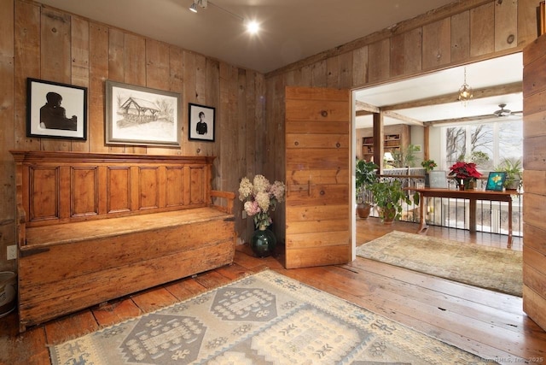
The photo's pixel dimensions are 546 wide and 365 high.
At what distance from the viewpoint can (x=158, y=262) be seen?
244 cm

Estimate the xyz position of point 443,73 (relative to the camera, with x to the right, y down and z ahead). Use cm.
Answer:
(272, -173, 438)

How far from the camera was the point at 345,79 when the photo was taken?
3105 millimetres

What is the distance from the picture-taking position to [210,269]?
9.34 feet

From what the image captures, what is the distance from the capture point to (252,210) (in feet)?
10.8

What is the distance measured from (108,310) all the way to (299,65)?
332 cm

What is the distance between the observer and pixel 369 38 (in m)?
2.87

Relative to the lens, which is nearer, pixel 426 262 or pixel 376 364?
pixel 376 364

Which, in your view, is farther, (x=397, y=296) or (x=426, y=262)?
(x=426, y=262)

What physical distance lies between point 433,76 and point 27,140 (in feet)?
17.6

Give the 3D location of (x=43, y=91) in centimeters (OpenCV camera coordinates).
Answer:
(-196, -77, 235)

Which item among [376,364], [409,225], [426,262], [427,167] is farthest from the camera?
[427,167]

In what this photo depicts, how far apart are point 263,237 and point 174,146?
1.49m

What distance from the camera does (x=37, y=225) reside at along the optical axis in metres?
2.32

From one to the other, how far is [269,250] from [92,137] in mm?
2213

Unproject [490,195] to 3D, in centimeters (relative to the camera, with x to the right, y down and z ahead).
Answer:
(304, 18, 382)

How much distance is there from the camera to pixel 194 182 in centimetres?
332

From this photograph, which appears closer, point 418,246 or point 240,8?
point 240,8

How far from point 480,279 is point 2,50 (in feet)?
15.1

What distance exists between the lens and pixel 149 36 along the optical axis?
290 cm

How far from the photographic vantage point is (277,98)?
388 centimetres

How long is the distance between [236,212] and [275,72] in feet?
6.74

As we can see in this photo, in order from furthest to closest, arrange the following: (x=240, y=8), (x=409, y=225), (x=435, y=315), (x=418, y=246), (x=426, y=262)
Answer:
(x=409, y=225)
(x=418, y=246)
(x=426, y=262)
(x=240, y=8)
(x=435, y=315)
